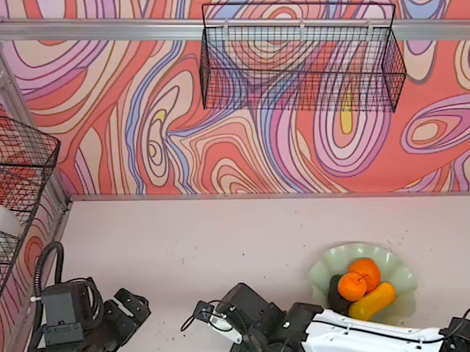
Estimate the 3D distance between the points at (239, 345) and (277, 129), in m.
0.57
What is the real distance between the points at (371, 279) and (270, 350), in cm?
41.2
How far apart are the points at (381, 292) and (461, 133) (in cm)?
47.1
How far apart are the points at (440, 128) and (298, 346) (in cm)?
77.0
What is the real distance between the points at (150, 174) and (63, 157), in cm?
21.5
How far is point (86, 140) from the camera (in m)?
1.14
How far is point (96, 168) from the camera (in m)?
1.21
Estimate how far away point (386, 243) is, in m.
1.14
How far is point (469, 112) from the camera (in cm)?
110.3
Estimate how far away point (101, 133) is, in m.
1.13
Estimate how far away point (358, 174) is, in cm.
125.2
